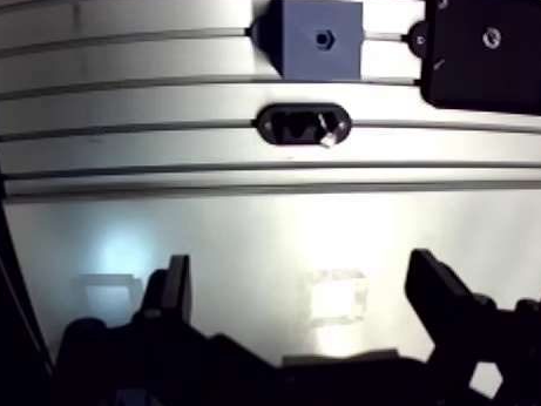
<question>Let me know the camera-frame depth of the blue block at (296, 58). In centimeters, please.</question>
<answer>39.1 cm</answer>
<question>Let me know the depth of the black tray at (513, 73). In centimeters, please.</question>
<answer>48.8 cm</answer>
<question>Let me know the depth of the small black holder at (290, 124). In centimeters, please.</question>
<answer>48.2 cm</answer>
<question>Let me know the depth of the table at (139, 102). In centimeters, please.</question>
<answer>46.1 cm</answer>
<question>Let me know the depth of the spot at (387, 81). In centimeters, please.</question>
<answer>48.7 cm</answer>
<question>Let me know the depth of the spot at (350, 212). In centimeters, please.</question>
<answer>54.0 cm</answer>
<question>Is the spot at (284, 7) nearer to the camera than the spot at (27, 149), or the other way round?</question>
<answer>the spot at (284, 7)</answer>
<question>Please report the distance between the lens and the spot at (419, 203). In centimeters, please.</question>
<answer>54.4 cm</answer>
